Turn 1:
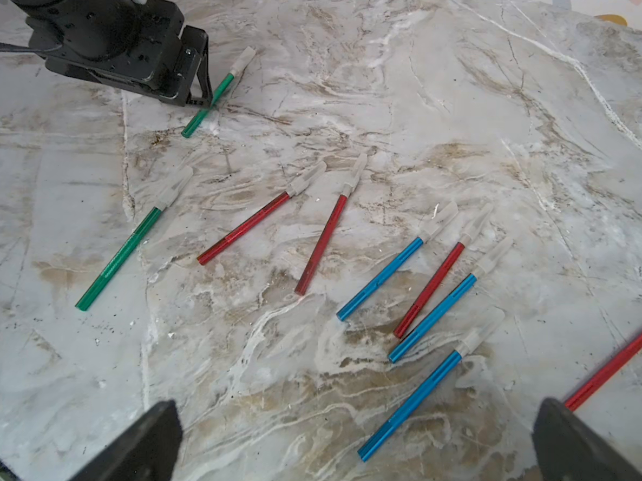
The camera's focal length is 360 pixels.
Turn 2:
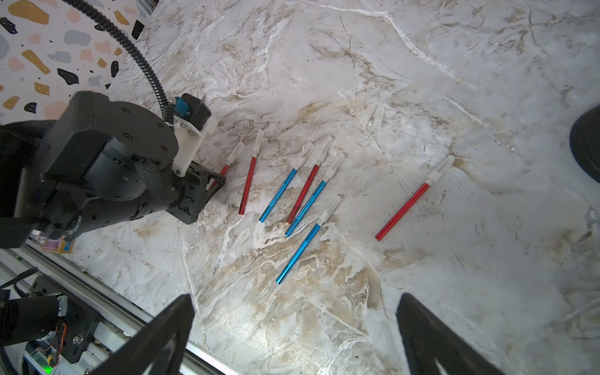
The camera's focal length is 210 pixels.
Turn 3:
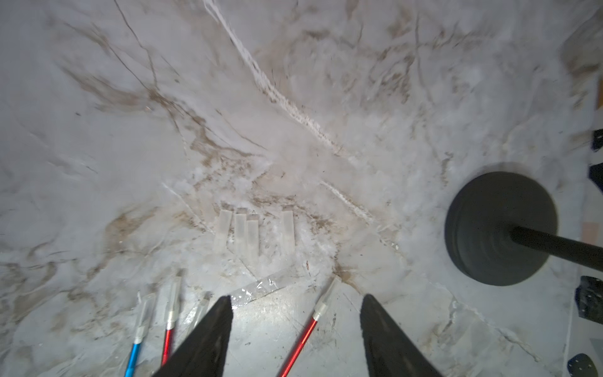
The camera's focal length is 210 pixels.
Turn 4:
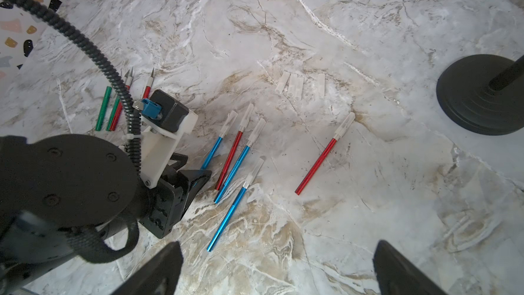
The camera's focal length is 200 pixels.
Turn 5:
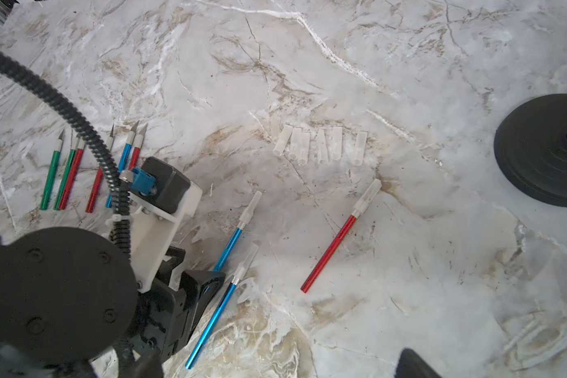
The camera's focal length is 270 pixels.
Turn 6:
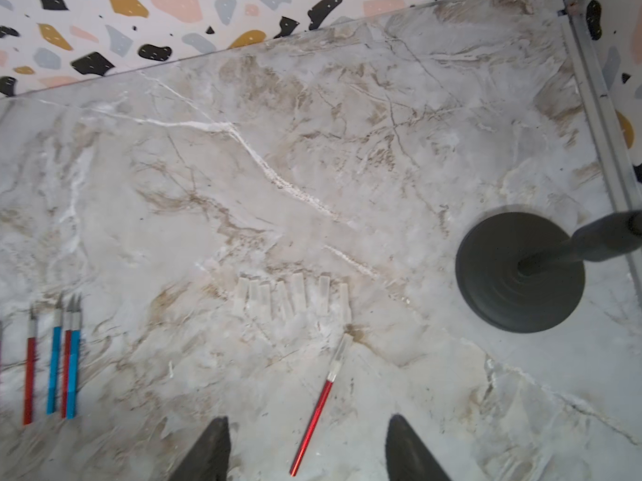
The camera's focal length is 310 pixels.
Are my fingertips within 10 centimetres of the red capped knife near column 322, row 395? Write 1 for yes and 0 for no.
0
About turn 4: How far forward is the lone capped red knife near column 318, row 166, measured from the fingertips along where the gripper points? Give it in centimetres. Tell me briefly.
About 18.1 centimetres, forward only.
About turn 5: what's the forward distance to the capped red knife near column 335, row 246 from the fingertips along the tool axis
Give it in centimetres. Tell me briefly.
About 18.8 centimetres along the axis.
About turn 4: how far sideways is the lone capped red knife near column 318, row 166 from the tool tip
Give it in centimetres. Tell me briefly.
Roughly 5.7 centimetres to the right.
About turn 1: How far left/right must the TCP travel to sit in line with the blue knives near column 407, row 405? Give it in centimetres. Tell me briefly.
Best guess: 3.2 centimetres to the right.
